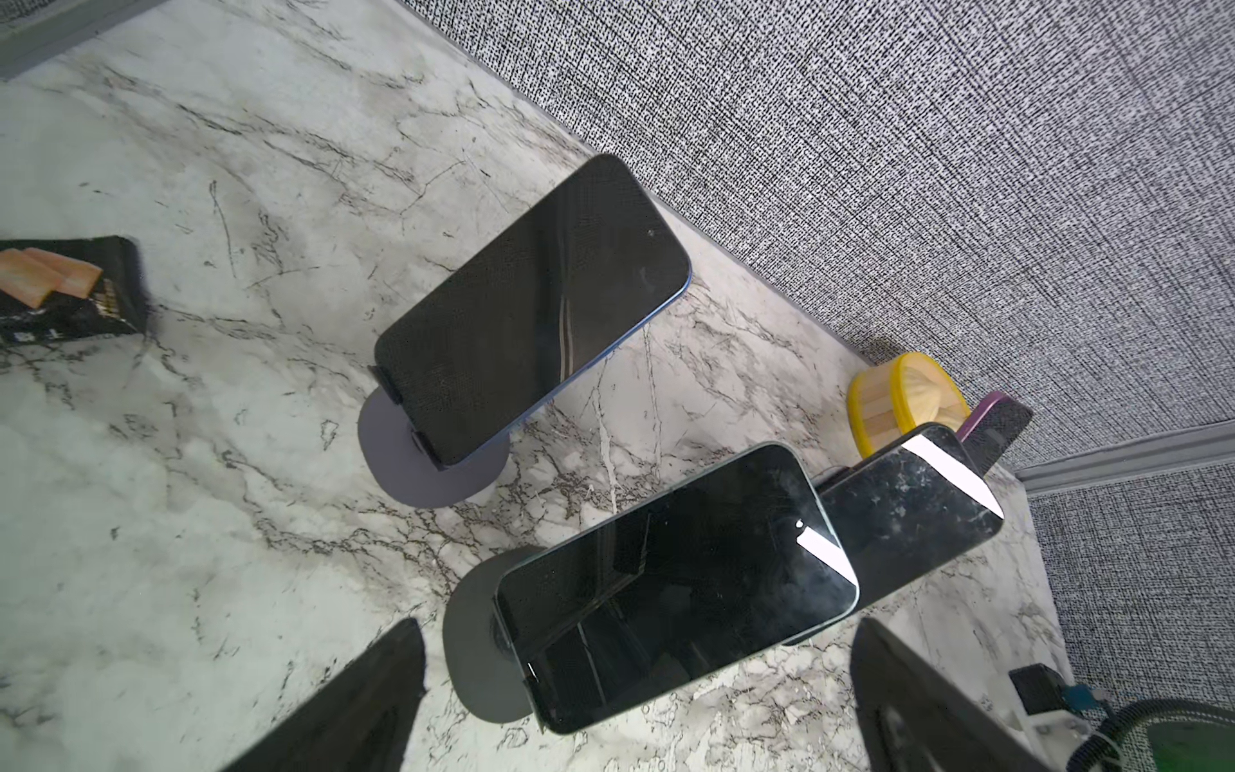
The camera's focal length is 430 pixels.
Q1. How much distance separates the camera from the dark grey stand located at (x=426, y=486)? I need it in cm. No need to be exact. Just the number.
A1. 25

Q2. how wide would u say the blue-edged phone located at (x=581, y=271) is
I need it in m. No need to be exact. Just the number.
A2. 0.07

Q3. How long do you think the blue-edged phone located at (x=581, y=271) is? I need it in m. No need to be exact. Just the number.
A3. 0.14

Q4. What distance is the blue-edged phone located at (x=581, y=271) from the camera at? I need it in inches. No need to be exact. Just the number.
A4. 7

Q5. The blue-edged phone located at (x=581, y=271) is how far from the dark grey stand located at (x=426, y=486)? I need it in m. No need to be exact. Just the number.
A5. 0.15

